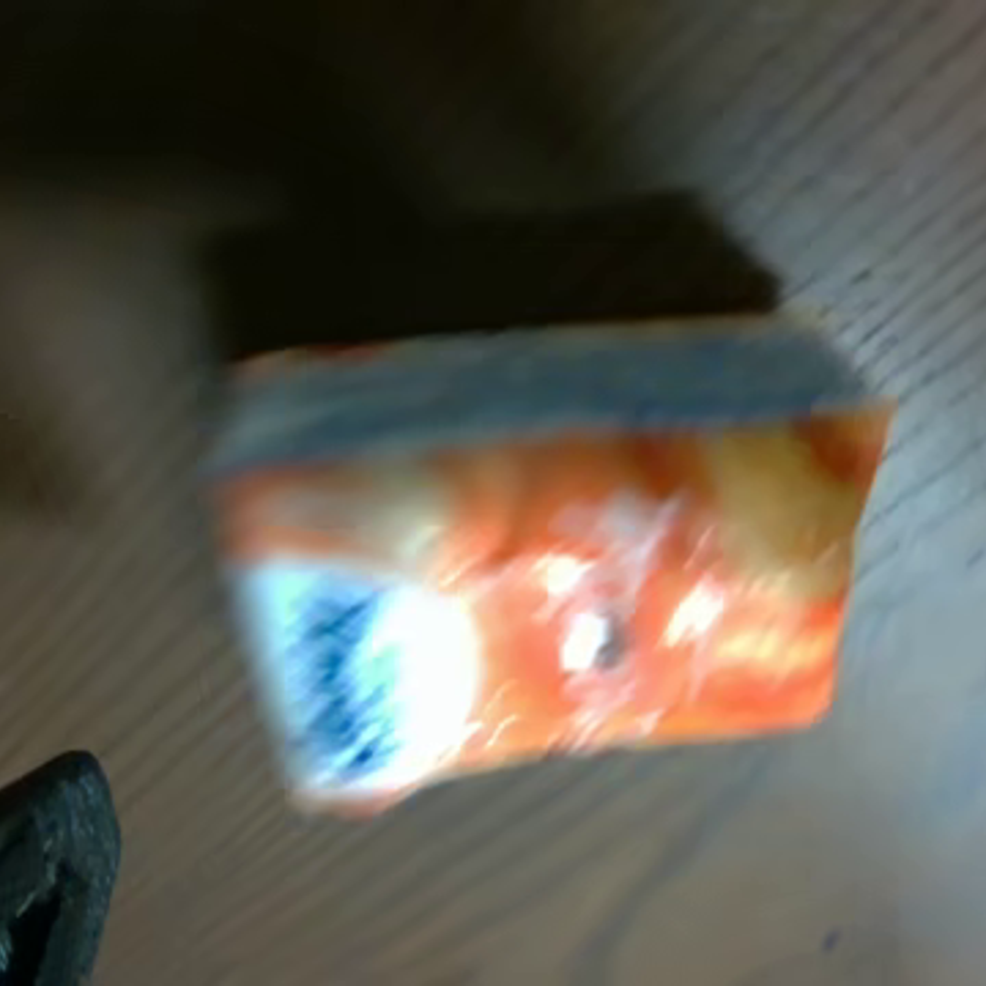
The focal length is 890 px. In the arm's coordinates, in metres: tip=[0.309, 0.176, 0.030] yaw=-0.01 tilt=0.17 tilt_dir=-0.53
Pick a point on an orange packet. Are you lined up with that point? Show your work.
Orange packet: pixel (538, 510)
Going straight down, the gripper lands at: (523, 733)
Gap right in the picture ≈ 0.002 m
Gap up in the picture ≈ 0.030 m
Picture right, in the arm's axes = (cos(yaw), sin(yaw)) = (cos(-0.01), sin(-0.01)) = (1.000, -0.010)
Picture up, in the arm's axes = (-sin(yaw), cos(yaw)) = (0.010, 1.000)
Move = gap right × picture right + gap up × picture up = 0.002 × (1.000, -0.010) + 0.030 × (0.010, 1.000) = (0.002, 0.030) m
New position = tip + move = (0.309, 0.176) + (0.002, 0.030) = (0.311, 0.206) m
Distance to move = √(0.002² + 0.030²) = 0.030 m
Lined up (within 0.02 m)? 0.030 ≥ 0.02, so no
